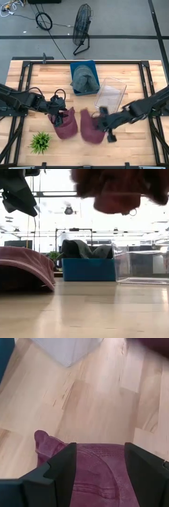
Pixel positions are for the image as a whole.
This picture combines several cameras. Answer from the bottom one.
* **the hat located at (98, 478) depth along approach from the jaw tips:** 3.4 inches
